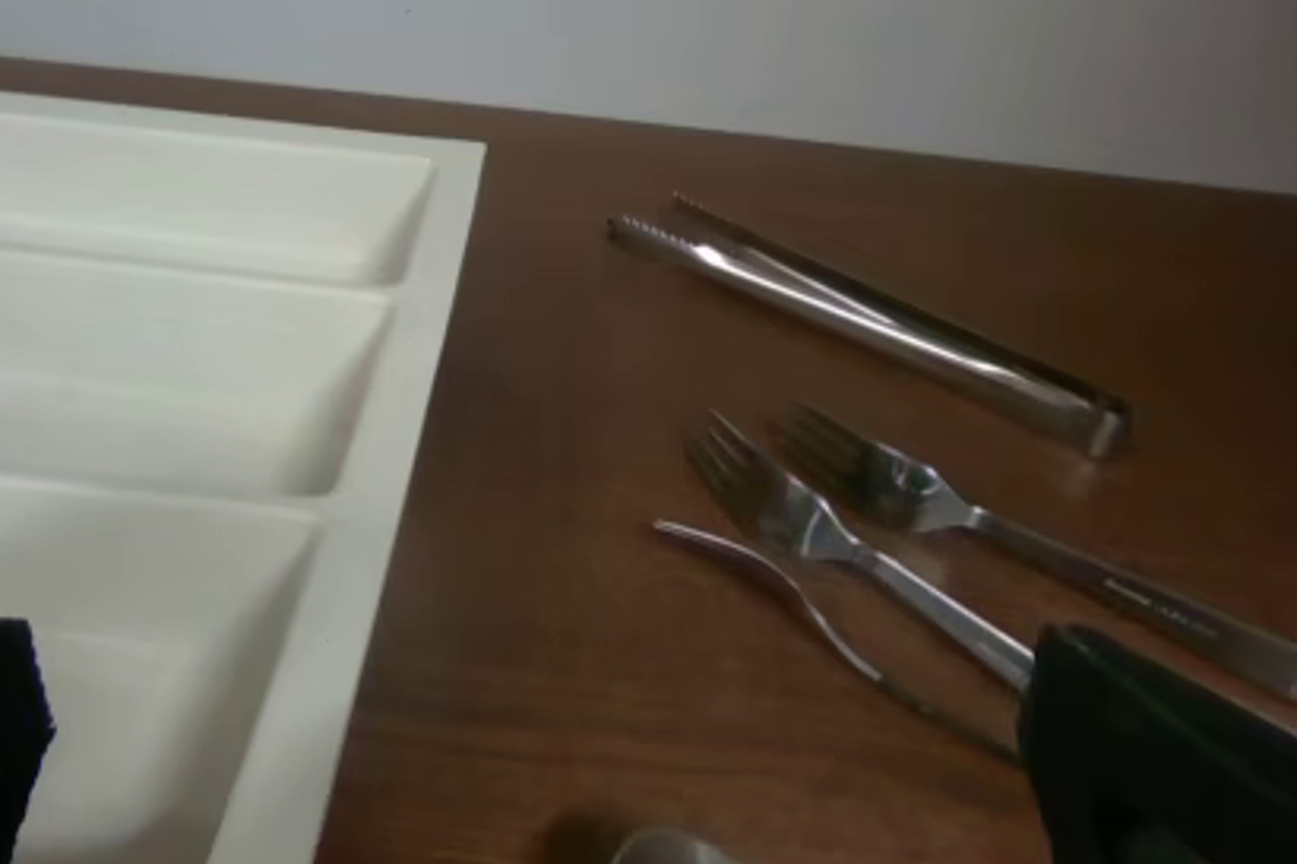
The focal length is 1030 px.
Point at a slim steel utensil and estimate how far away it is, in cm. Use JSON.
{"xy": [738, 257], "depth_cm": 47.0}
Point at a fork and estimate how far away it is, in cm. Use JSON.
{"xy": [887, 485], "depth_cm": 34.4}
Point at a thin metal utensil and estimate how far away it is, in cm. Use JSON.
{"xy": [732, 552], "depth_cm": 32.3}
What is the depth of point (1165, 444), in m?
0.394
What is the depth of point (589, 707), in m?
0.273
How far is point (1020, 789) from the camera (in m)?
0.263
